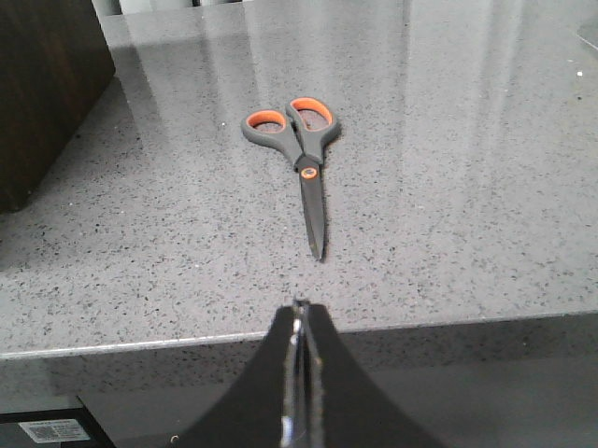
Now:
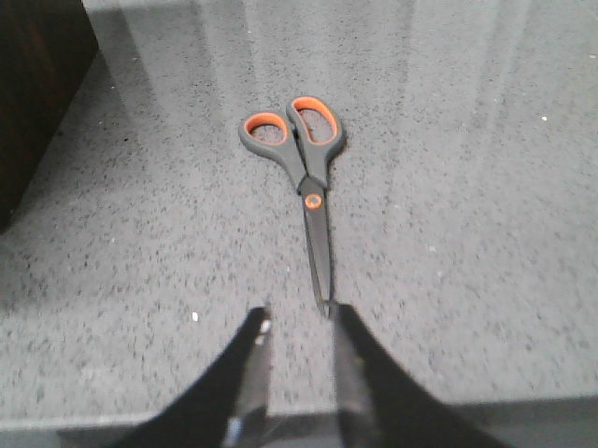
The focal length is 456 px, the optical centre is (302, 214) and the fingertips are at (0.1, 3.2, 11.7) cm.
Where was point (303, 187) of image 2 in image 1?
[300, 164]
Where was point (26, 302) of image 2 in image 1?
[39, 260]
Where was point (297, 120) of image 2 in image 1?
[295, 115]
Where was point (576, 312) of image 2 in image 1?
[560, 248]
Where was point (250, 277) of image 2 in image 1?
[249, 235]
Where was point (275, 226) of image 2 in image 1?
[273, 196]
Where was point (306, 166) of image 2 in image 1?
[303, 148]
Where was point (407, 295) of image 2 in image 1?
[397, 242]
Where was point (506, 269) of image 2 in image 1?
[492, 219]
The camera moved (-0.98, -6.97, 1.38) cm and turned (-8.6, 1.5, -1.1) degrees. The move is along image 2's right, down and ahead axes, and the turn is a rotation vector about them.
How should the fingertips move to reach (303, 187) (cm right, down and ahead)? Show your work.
Match in image 1: (300, 164)
Lens distortion: small
Without the rotation = (300, 164) rotated by (8.6, -1.5, 1.1) degrees = (289, 93)
Disparity in y = 93 − 187 = -94 px
Pixels from centre = 93 − 214 = -121 px
Depth = (focal length × move down − pixels from centre × move ahead) ÷ disparity = (456 × (-6.97) − (-121) × 1.38) ÷ (-94) = (-3178.32 − (-166.98)) ÷ (-94) = -3011.34 ÷ (-94) = 32.0 cm
Right of the camera = (x − centre x) × depth ÷ focal length = (303 − 302) × 32.0 ÷ 456 = 0.1 cm
Down from the camera = (y − centre y) × depth ÷ focal length = (187 − 214) × 32.0 ÷ 456 = -1.9 cm
Offset = (right, down, depth) − fingertips = (0.1, -1.9, 32.0) − (0.1, 3.2, 11.7) = (0.0, -5.1, 20.3) cm
Between the fingers? no
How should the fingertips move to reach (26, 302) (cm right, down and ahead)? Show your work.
Match in image 1: (39, 260)
Lens distortion: small
Without the rotation = (39, 260) rotated by (8.6, -1.5, 1.1) degrees = (23, 186)
Disparity in y = 186 − 302 = -116 px
Pixels from centre = 186 − 214 = -28 px
Depth = (focal length × move down − pixels from centre × move ahead) ÷ disparity = (456 × (-6.97) − (-28) × 1.38) ÷ (-116) = (-3178.32 − (-38.64)) ÷ (-116) = -3139.68 ÷ (-116) = 27.1 cm
Right of the camera ≈ -16.2 cm
Down from the camera ≈ 5.2 cm
Offset = (right, down, depth) − fingertips = (-16.2, 5.2, 27.1) − (0.1, 3.2, 11.7) = (-16.3, 2.0, 15.4) cm
Between the fingers? no
